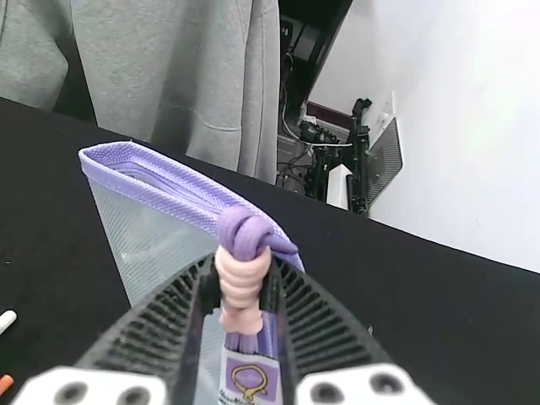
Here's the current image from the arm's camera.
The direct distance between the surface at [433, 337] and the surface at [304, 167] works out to 119.7 cm.
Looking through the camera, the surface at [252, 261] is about 12.8 cm away.
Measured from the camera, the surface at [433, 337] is 44.8 cm away.
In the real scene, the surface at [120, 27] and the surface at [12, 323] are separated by 44.8 cm, point to point.
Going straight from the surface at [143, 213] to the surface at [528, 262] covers 68.5 cm.
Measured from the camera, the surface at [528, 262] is 63.6 cm away.
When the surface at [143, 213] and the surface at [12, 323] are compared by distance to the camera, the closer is the surface at [143, 213].
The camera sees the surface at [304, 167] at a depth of 160.7 cm.
